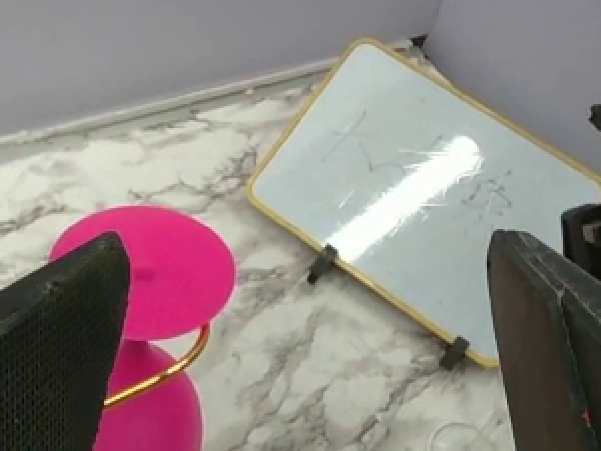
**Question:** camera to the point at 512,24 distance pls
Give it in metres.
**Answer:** 0.966 metres.

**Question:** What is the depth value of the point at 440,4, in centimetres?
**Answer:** 105.5 centimetres.

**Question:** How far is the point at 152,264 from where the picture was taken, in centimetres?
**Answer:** 33.4 centimetres.

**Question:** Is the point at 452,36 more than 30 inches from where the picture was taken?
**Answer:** Yes.

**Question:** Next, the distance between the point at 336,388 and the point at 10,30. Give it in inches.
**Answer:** 17.1 inches.

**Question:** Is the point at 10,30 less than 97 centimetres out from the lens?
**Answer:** Yes.

